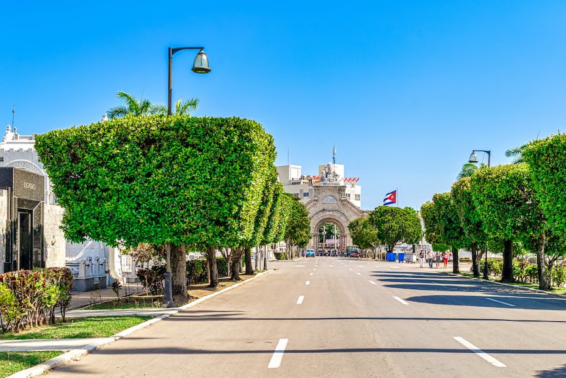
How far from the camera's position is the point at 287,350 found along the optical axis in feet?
33.4

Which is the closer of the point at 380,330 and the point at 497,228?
the point at 380,330

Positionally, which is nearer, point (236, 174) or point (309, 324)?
point (309, 324)

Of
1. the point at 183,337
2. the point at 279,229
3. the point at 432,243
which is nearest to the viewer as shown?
the point at 183,337

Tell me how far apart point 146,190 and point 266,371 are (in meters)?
10.00

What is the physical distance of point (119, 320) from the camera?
14.1 m

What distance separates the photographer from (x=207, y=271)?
103 feet

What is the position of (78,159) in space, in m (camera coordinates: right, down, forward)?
(-6.31, -0.90, 17.28)

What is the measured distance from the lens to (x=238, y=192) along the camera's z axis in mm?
18047

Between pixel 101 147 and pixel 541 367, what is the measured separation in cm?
1330

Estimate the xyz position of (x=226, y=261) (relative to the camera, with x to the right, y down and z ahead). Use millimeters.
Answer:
(-3251, 4195, 32281)

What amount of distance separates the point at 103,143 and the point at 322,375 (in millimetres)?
11542

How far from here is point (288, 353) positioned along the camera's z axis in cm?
988

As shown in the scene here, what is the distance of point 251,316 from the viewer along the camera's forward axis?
1559 cm

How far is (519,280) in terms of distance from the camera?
33594mm

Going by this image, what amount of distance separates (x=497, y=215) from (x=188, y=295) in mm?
16953

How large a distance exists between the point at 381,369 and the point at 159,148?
36.9 ft

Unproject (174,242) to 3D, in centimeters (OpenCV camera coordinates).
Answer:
(-353, 175, 1817)

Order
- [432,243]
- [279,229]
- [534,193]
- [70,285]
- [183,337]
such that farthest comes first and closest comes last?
[432,243], [279,229], [534,193], [70,285], [183,337]

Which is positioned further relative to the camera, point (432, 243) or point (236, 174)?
point (432, 243)

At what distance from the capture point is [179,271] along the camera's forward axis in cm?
2006

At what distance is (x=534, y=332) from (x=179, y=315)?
9386mm

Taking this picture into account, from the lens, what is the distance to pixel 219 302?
1983 cm
